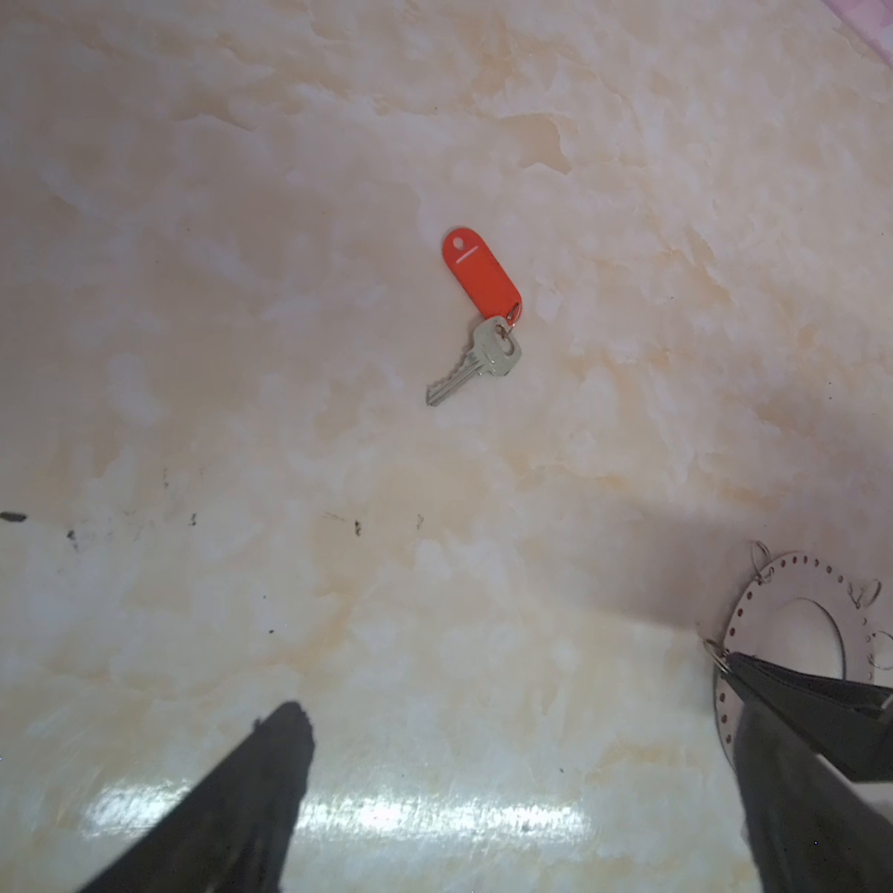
<question>how much do we translate the arm in the plane at right angles to the fingers to target the red-tagged key
a. 0.8 inches left; 2.2 inches up
b. 0.8 inches left; 2.2 inches down</question>
<answer>a</answer>
<question>I need the approach-axis distance from the fingertips to the red-tagged key.
a. 42.3 inches
b. 7.4 inches
c. 23.6 inches
d. 13.2 inches</question>
<answer>b</answer>
